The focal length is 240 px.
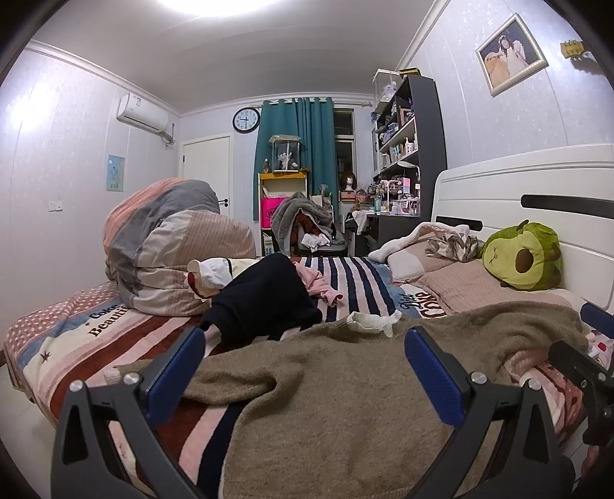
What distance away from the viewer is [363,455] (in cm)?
22.0

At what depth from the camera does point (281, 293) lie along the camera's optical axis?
61.8 cm

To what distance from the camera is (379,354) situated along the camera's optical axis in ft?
1.536

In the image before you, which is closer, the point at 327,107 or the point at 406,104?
the point at 406,104

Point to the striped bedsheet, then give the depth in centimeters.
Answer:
[356, 280], 107.3 centimeters

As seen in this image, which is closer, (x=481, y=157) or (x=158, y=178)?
(x=481, y=157)

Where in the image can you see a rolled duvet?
(168, 245)

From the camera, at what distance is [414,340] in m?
0.101

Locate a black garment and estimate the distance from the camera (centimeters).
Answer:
(265, 303), 57.6 centimeters

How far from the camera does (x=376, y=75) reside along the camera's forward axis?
6.614 ft

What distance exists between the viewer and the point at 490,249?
72.2 cm

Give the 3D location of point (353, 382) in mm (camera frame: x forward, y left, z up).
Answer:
(354, -81, -210)

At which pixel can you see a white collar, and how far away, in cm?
(370, 322), 57.0 cm

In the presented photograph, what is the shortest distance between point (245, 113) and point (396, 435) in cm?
383.0

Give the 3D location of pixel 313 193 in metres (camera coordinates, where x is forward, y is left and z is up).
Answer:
(3.090, -0.100, 0.886)

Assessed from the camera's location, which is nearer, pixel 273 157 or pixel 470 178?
pixel 470 178

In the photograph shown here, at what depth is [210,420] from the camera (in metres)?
0.286

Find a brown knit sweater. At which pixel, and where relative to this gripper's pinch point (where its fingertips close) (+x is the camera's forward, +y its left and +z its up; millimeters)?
(345, 402), offset (174, -60, -183)

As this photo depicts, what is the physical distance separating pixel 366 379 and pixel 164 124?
12.019ft

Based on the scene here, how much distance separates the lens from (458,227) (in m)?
1.063

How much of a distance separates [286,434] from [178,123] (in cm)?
421.4

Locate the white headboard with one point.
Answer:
[537,191]

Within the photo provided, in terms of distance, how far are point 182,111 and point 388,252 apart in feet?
12.489
